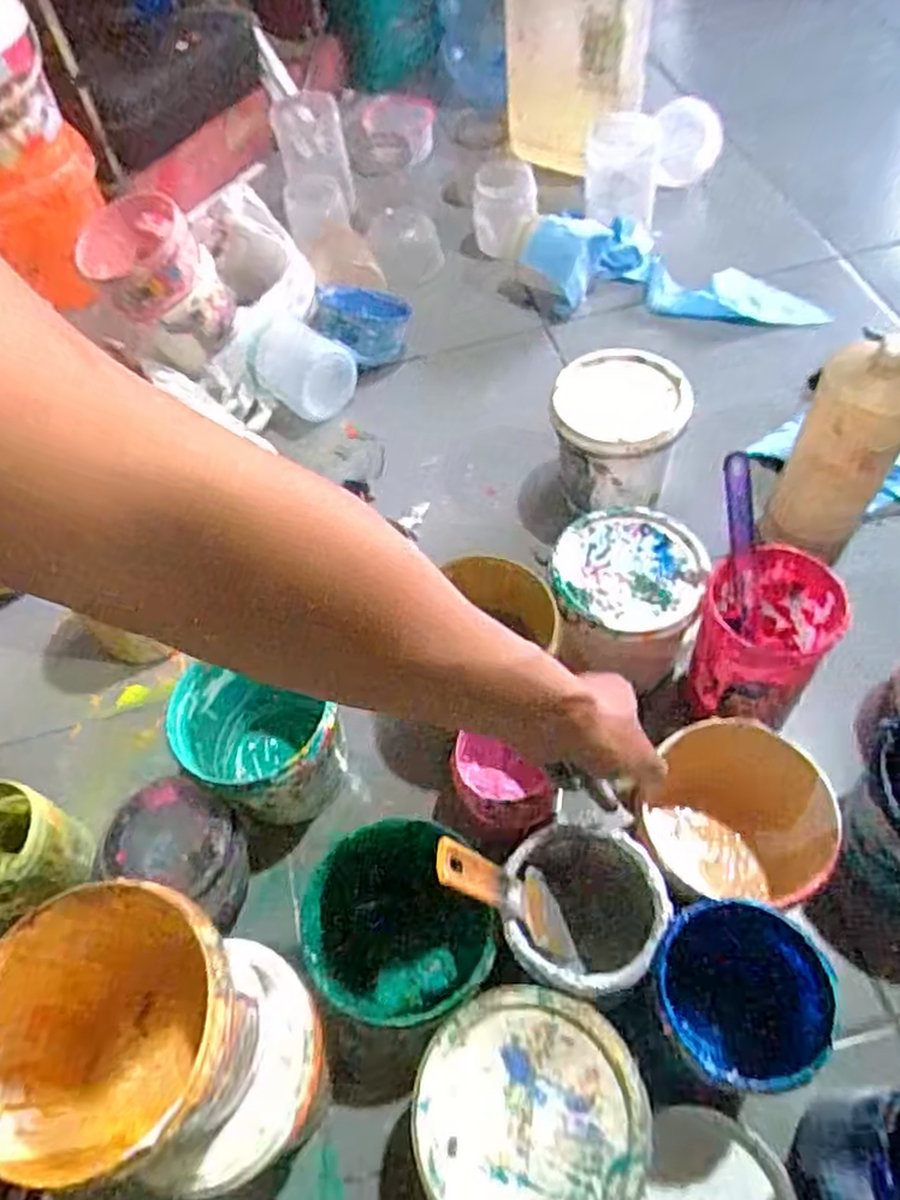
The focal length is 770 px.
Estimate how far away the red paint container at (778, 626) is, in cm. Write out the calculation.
Opposite edges: (772, 544), (773, 730)
Physical span ≈ 14.3 cm
Apparent span = √((773 - 772)² + (730 - 544)²) = 186 px
Depth = focal length · physical span / apparent span = 770 · 14.3 / 186 = 59.2 cm
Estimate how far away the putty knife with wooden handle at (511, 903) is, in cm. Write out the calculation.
Opposite edges: (435, 865), (585, 967)
Physical span ≈ 11.3 cm
Apparent span = √((585 - 435)² + (967 - 865)²) = 181 px
Depth = focal length · physical span / apparent span = 770 · 11.3 / 181 = 48.1 cm
